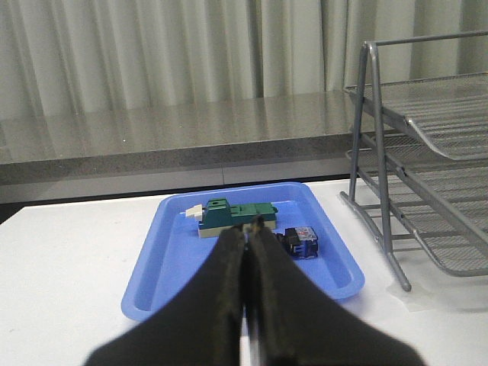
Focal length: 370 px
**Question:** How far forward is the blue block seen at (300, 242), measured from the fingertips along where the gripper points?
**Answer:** 320 mm

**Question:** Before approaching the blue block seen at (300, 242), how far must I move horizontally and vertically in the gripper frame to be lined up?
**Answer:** right 76 mm and down 187 mm

